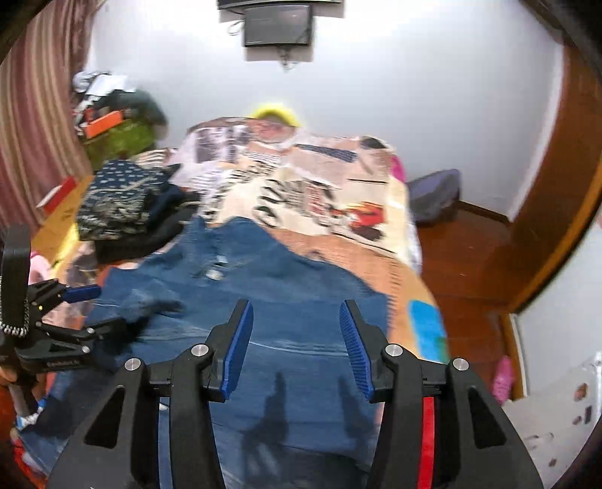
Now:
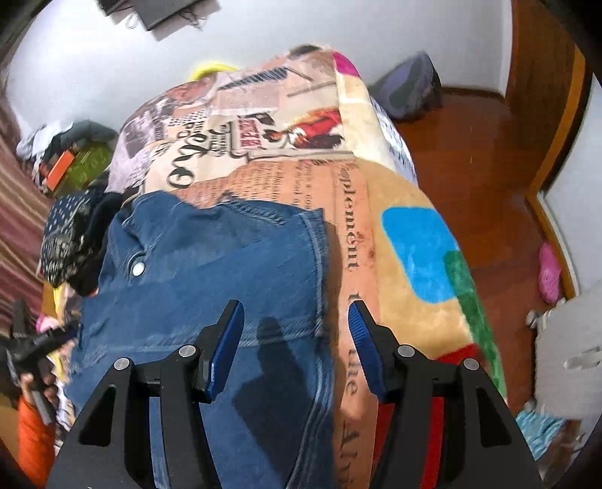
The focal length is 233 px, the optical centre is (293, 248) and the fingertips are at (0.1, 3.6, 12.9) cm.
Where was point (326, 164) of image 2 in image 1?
[382, 258]
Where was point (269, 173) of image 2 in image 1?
[348, 250]
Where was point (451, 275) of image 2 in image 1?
[439, 350]
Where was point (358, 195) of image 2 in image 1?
[401, 287]
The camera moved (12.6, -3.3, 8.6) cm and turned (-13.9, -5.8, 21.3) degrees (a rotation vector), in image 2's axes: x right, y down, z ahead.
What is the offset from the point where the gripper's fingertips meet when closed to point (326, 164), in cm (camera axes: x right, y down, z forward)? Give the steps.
Match in image 1: (382, 258)
Lens distortion: too large to triangulate
Depth ≈ 25.7 cm
Right of the camera ≈ 3.8 cm
Down from the camera ≈ -9.8 cm
From the fingertips = (right, down, depth) − fingertips = (3.8, -9.8, 25.7) − (0.1, 3.6, 12.9) = (3.7, -13.4, 12.8) cm
Would closing now pinch that exact spot? no
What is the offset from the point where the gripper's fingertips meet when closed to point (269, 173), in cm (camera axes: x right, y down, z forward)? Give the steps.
Match in image 1: (348, 250)
Lens distortion: small
Without the rotation = (348, 250) rotated by (13.9, 5.8, -21.3) degrees = (362, 166)
Disparity in x = 362 − 269 = 93 px
Pixels from centre = 362 − 293 = 69 px
Depth = (focal length × move right − pixels from centre × move ahead) / disparity = (233 × 12.6 − 69 × 8.6) / 93 = (2935.8 − 593.4) / 93 = 2342.4 / 93 = 25.2 cm
Right of the camera ≈ -2.7 cm
Down from the camera ≈ -8.5 cm
From the fingertips = (right, down, depth) − fingertips = (-2.7, -8.5, 25.2) − (0.1, 3.6, 12.9) = (-2.8, -12.1, 12.3) cm
Would closing now pinch that exact spot? no
